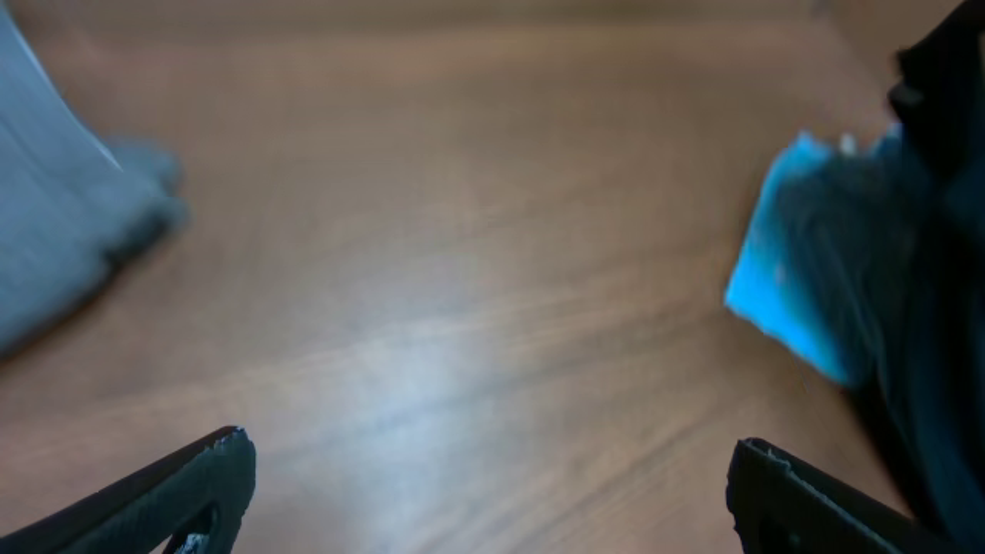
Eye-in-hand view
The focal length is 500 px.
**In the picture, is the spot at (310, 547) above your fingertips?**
no

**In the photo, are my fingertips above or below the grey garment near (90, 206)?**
below

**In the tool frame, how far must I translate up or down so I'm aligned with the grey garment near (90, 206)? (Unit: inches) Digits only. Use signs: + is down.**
1.5

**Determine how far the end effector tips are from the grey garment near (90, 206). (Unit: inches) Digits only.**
15.6

